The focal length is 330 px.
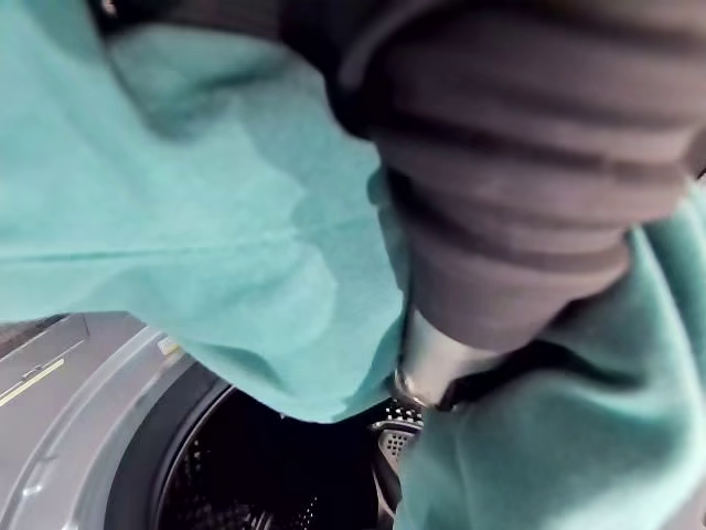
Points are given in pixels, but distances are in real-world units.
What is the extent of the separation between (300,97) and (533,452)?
0.084m

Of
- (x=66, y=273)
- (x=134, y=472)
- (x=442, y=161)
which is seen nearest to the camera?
(x=442, y=161)

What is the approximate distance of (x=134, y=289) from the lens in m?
0.076

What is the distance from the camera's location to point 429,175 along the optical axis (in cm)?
5.4

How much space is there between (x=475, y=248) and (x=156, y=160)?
6.1 centimetres

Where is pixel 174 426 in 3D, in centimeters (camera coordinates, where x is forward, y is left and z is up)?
(32.1, 17.8, -14.5)

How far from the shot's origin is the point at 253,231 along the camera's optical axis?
72 mm

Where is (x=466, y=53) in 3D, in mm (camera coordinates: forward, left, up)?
(44, -14, 29)

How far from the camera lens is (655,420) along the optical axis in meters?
0.063

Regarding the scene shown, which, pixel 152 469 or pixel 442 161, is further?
pixel 152 469

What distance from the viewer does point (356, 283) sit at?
0.249 feet

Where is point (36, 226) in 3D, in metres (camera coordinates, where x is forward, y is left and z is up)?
(0.065, 0.063, 0.009)

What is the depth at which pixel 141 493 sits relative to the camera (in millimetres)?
281

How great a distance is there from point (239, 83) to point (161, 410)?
34.9cm

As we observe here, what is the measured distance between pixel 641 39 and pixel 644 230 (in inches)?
1.58

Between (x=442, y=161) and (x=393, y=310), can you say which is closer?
(x=442, y=161)

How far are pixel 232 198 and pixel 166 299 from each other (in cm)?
2.9

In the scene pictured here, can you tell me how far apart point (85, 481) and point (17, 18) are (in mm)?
345

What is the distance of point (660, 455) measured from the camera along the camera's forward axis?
0.202 ft

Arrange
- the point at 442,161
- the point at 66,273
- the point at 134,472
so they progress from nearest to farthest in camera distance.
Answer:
the point at 442,161 < the point at 66,273 < the point at 134,472

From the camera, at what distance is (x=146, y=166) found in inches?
2.51

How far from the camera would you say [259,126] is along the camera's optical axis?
0.063 metres

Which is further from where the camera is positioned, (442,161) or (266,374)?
(266,374)
